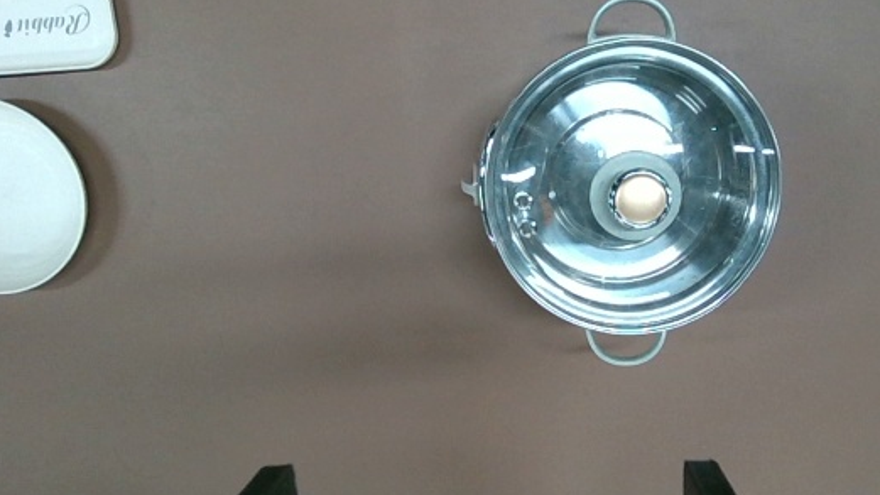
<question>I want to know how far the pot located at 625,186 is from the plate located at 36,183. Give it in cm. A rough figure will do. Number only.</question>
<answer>61</answer>
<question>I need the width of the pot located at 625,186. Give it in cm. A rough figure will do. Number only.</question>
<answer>25</answer>
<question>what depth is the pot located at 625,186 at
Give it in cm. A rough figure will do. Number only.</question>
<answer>48</answer>
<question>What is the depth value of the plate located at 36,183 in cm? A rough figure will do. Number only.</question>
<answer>66</answer>
